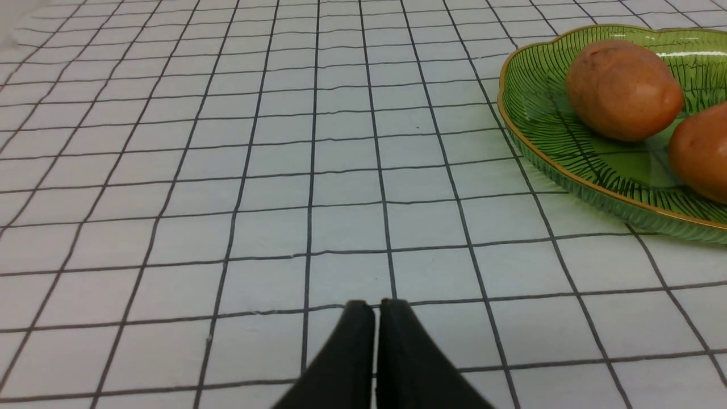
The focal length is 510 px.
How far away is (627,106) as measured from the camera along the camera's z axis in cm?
32.3

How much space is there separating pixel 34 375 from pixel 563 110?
0.376 m

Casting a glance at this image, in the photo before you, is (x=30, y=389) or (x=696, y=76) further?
(x=696, y=76)

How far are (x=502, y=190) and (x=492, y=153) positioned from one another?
3.9 centimetres

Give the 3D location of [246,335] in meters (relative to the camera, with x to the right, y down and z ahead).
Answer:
(-0.060, 0.063, 0.260)

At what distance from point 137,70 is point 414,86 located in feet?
0.841

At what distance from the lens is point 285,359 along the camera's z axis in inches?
9.82

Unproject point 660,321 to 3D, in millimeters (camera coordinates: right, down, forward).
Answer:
(147, 55, 258)

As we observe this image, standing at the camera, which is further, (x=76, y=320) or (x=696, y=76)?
(x=696, y=76)

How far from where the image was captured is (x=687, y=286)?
0.274 meters

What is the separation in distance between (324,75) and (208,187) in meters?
0.168

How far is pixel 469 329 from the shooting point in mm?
259

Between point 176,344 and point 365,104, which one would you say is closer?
point 176,344

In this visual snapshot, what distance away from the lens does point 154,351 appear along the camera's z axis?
255 millimetres

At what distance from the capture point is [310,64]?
0.473 meters

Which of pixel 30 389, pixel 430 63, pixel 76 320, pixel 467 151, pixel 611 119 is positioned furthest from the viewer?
pixel 430 63

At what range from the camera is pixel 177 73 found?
470 mm

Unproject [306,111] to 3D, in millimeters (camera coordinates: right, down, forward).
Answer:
(-48, -81, 414)

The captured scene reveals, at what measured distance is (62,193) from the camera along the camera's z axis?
1.143ft

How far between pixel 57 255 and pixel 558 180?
0.986ft

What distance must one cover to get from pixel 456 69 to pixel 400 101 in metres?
0.073

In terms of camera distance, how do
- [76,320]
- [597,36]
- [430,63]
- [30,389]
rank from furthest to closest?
[430,63] > [597,36] > [76,320] > [30,389]

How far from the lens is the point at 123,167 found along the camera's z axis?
1.203ft
